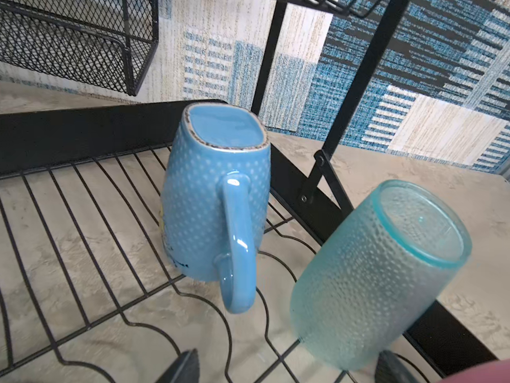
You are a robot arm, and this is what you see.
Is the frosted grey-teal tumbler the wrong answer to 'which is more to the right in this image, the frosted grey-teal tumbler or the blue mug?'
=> no
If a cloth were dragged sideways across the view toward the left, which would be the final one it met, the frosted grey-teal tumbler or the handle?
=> the handle
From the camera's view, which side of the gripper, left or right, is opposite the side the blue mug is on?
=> right
